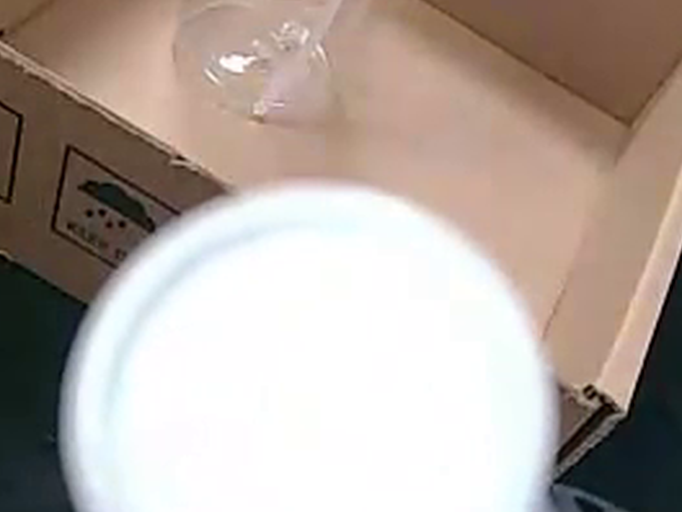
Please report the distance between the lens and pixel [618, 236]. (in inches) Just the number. 9.5
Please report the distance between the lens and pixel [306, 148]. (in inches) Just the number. 10.4
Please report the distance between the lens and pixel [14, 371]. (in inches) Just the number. 8.3
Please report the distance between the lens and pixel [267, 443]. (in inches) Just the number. 2.9
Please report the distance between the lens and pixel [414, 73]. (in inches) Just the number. 11.5
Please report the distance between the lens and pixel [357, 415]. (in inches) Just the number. 2.9
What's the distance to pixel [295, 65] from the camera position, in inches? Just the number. 10.8
